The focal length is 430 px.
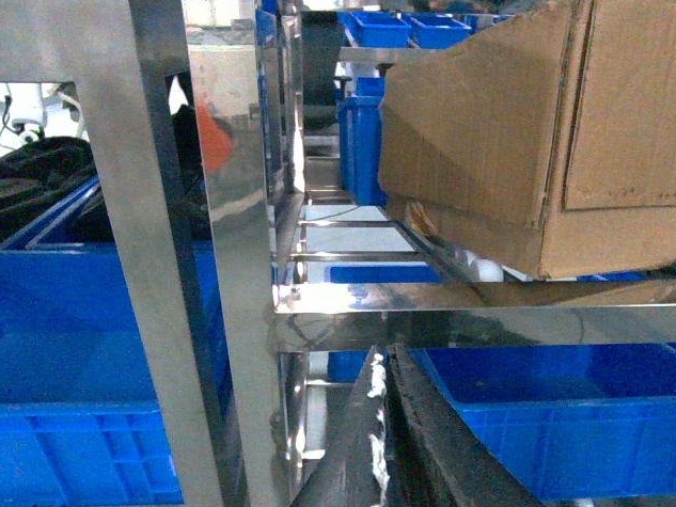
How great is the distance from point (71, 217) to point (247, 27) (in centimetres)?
78.1

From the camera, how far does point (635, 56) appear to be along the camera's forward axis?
26.7 cm

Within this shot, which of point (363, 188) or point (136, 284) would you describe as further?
point (363, 188)

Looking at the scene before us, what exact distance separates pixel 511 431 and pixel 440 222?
28.4cm

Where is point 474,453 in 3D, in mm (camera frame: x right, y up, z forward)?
(21, -31, 65)

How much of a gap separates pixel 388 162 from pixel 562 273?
1.112ft

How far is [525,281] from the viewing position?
1.227 feet

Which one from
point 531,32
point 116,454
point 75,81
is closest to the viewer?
point 75,81

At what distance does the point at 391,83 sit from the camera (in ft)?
1.817

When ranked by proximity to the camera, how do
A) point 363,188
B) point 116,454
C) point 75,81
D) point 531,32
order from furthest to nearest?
1. point 363,188
2. point 116,454
3. point 531,32
4. point 75,81

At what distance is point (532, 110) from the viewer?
0.960 feet

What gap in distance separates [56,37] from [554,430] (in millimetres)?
626

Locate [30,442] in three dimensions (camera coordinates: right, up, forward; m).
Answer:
(-0.317, -0.196, 0.445)

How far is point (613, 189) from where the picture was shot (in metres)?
0.299

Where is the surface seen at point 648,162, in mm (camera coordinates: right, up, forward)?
(219, 64, 300)

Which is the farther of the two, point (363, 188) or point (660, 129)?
point (363, 188)

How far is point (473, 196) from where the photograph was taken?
0.375 m

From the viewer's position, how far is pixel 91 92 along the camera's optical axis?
21.8 cm

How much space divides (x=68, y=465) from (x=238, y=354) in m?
0.321

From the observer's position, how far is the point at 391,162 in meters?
0.593

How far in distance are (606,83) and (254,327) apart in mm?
275

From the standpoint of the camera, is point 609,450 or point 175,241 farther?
point 609,450

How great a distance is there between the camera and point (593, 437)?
0.552 metres
